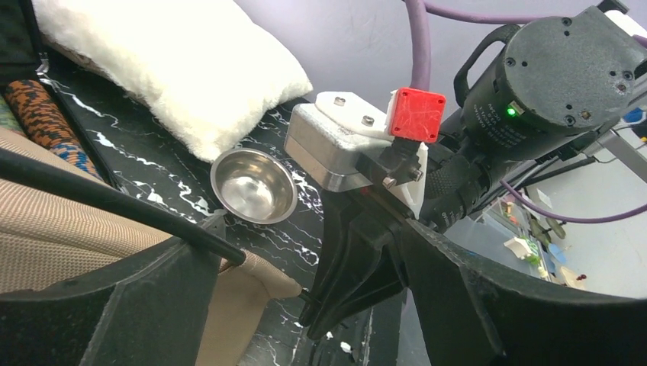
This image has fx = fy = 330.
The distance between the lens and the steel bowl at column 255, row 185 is 20.8 in.
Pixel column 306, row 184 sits 23.7 in from the camera.
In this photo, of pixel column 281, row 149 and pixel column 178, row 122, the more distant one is pixel column 281, row 149.
